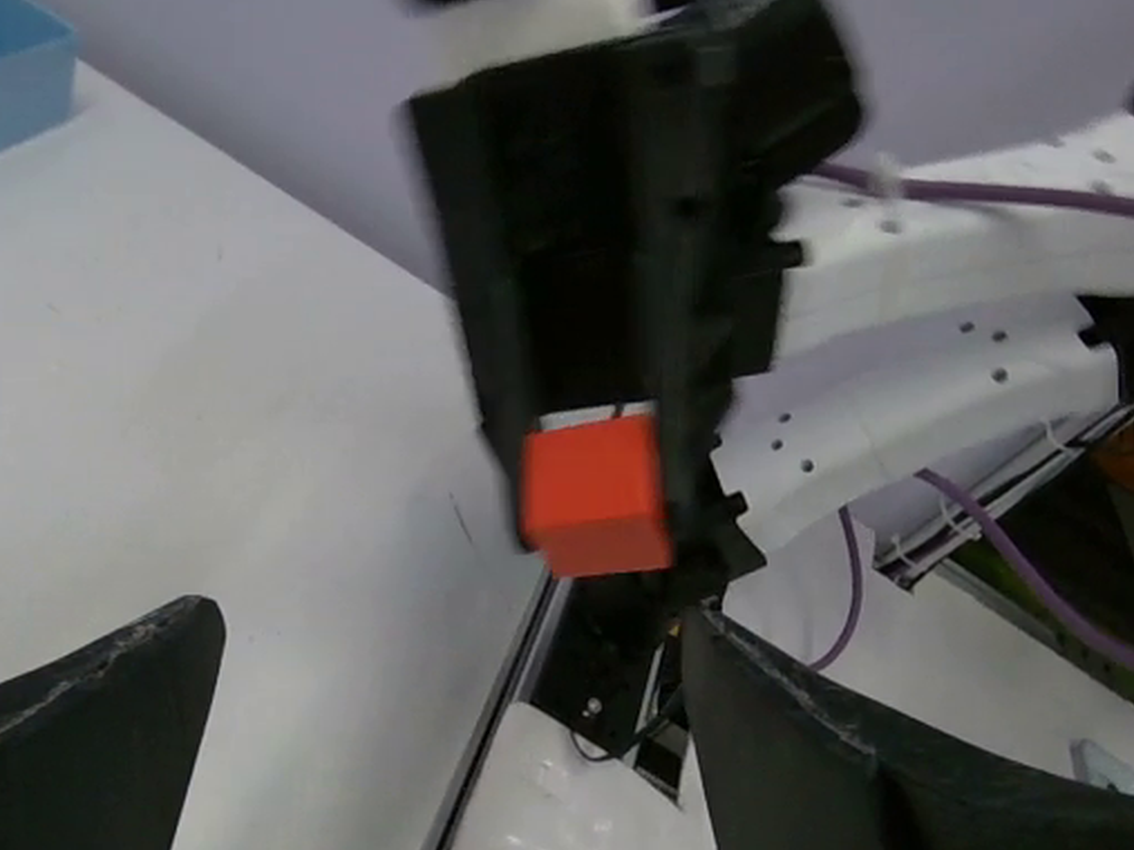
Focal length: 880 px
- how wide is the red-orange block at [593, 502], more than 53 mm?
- No
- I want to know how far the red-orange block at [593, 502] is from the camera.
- 20.3 cm
